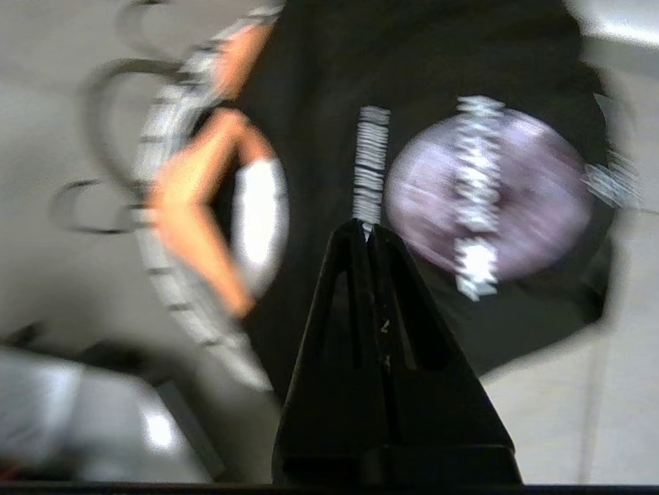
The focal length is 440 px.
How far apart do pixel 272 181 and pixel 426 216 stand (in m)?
0.131

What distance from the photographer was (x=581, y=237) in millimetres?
284

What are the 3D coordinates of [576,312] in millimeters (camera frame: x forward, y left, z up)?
(300, -167, -44)

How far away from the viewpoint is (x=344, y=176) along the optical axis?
0.349 metres

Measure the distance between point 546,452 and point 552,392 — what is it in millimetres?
87

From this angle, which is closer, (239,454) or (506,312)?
(506,312)

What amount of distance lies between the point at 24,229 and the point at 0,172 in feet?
0.359

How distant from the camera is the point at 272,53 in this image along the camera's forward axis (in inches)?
14.54

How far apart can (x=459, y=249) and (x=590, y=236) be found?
0.081 meters

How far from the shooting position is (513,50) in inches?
13.37

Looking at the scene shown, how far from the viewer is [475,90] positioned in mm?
338

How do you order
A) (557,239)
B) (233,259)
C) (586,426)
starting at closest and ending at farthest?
(557,239)
(233,259)
(586,426)

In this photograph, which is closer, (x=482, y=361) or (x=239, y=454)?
(x=482, y=361)

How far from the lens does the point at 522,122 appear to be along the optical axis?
319mm

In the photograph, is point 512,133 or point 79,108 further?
point 79,108

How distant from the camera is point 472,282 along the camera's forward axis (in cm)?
30.0

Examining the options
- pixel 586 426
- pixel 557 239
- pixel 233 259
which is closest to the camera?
pixel 557 239

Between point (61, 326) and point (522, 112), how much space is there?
704 mm

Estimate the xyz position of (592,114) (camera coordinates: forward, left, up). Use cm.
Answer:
(30.6, -18.1, 9.2)

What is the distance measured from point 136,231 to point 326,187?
0.471 meters

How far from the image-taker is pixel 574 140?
30.1 cm

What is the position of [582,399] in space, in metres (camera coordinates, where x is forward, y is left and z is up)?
(0.653, -0.372, -0.222)

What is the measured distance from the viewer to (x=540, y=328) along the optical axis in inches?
11.97
